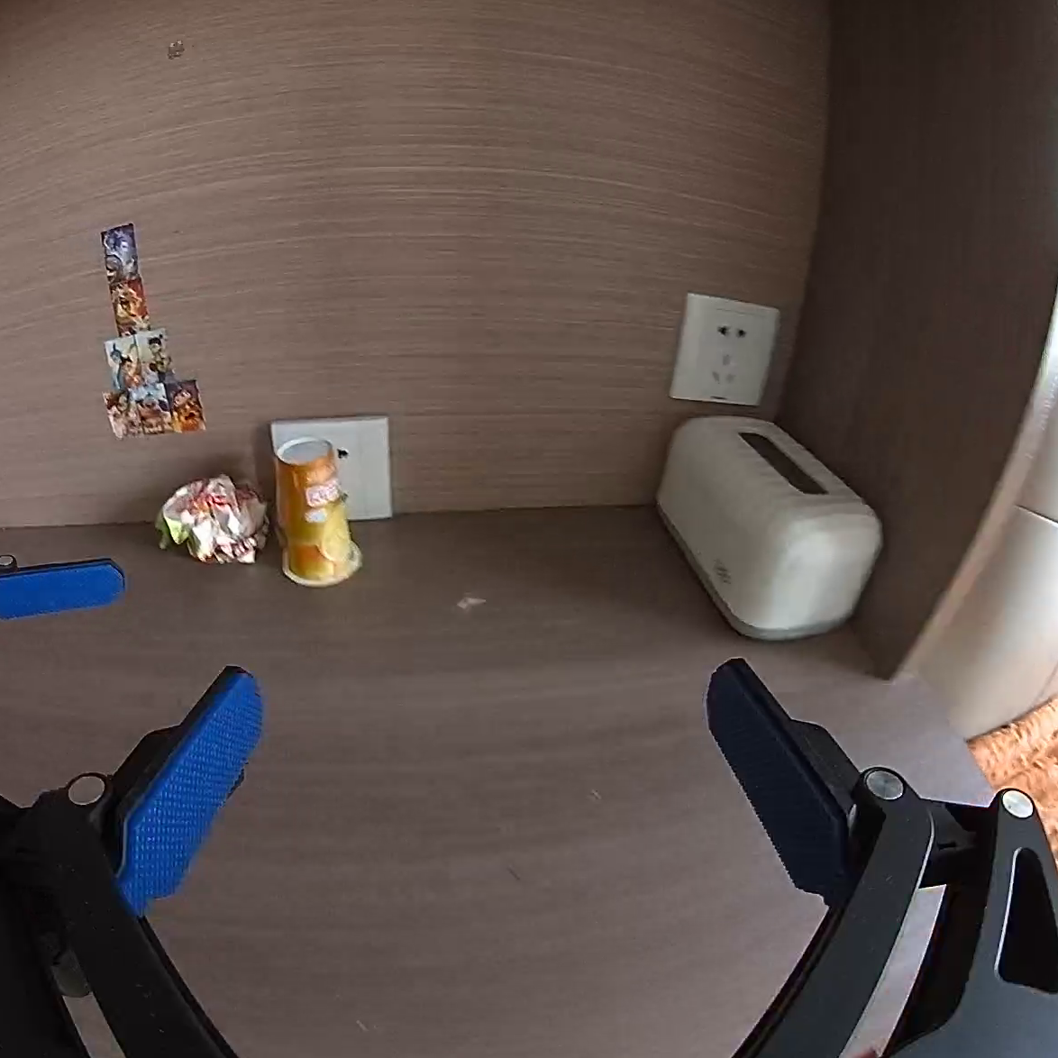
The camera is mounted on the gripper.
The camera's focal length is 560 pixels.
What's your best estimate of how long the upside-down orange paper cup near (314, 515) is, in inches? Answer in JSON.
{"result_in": 3.7}
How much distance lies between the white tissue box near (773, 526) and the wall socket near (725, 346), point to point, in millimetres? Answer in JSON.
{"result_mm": 160}
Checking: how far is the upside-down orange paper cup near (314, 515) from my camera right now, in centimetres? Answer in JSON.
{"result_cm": 32.7}
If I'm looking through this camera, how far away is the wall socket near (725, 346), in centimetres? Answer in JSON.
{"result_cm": 37.0}
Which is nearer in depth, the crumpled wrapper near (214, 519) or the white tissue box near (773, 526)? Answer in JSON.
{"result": "white tissue box"}
